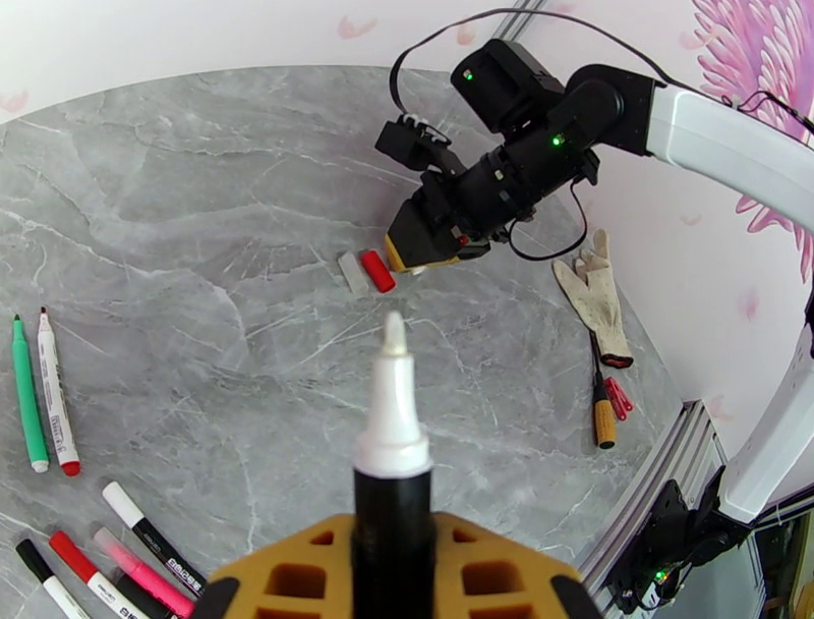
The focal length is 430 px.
Prompt: Distance from the end of the fingers to the white pen located at (49, 363), please. Reply in plain English.
Response: Estimated at 284mm.

